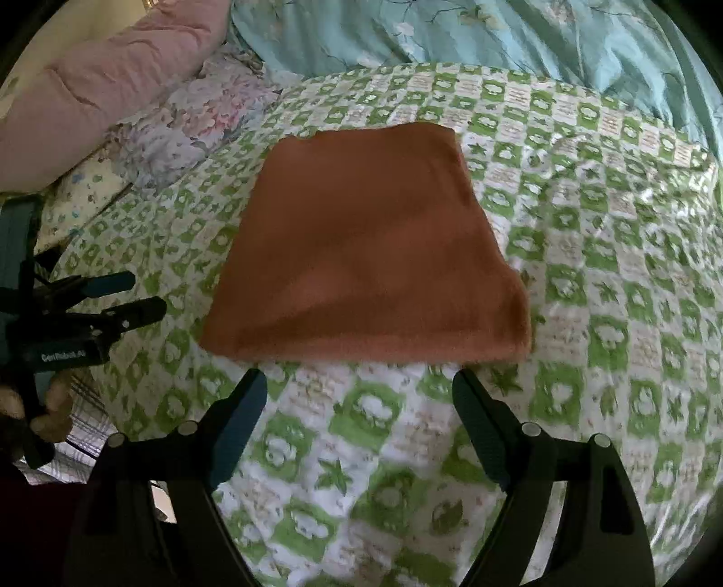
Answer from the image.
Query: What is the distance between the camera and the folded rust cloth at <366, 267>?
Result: 19.7 cm
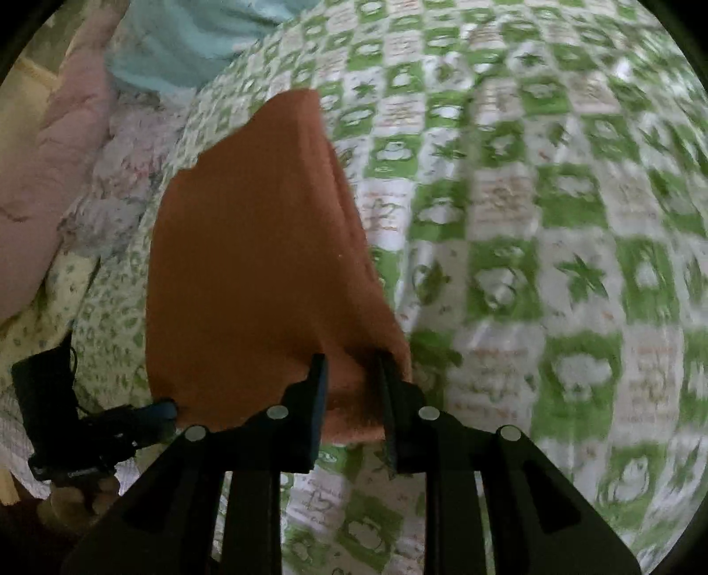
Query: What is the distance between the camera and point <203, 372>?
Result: 16.2 cm
